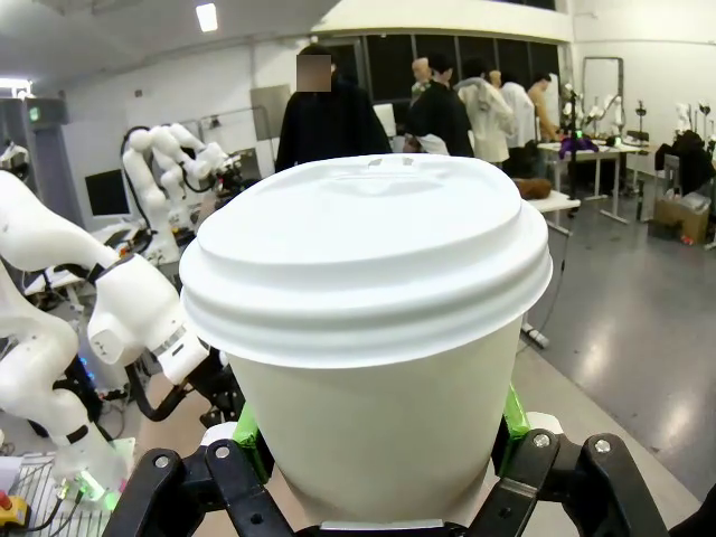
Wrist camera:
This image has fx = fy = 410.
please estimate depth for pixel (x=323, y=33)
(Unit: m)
Approx. 5.498 m
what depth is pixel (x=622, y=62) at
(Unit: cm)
Approx. 481.7 cm
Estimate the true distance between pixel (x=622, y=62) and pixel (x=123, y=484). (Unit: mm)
Approx. 7367 mm
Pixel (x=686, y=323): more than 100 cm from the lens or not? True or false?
True
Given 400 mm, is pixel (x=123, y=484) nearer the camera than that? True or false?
False
